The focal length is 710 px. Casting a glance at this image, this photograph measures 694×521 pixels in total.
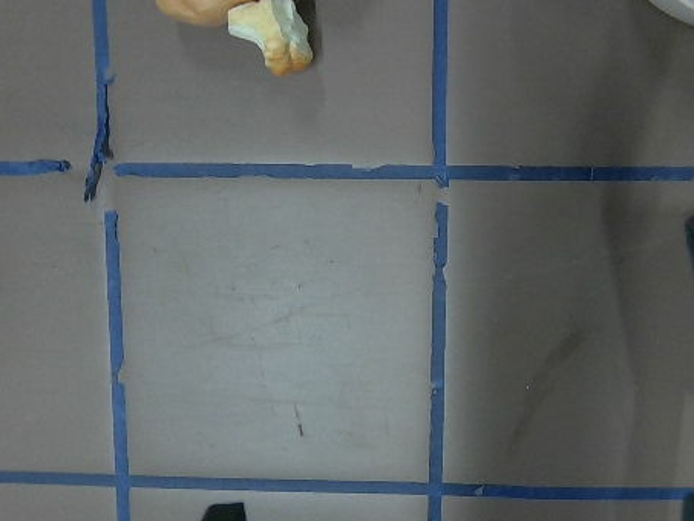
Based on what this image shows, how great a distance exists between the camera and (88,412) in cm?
55.5

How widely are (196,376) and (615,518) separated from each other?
1.090 feet

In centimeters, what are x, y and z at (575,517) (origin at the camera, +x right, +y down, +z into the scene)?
(17.2, 19.4, 52.5)

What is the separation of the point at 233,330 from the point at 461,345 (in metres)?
0.168

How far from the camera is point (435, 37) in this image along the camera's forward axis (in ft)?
1.586

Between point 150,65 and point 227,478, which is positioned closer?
point 150,65

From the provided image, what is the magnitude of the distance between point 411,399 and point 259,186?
0.626 ft

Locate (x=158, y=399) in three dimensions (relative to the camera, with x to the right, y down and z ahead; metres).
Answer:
(-0.141, 0.104, 0.547)

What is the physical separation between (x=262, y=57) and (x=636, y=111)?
0.261 meters

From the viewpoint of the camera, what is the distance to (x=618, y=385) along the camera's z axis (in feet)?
1.658

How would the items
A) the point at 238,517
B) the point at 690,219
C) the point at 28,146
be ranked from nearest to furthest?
1. the point at 238,517
2. the point at 690,219
3. the point at 28,146

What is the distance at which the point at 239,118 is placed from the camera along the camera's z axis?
50.7 centimetres

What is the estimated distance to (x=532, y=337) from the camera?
0.507 meters

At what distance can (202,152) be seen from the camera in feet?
1.685

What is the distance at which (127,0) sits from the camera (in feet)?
1.651

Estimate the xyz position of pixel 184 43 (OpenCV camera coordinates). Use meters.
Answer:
(-0.112, -0.150, 0.503)

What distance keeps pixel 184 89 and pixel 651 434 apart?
0.419 meters

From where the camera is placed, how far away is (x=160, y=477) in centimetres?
55.7

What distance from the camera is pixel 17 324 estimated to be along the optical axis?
54.9cm

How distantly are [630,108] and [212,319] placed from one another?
1.094ft

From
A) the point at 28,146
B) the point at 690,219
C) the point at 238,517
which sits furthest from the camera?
the point at 28,146

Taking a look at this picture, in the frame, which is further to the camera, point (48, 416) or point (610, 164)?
point (48, 416)

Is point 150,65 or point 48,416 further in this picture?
point 48,416
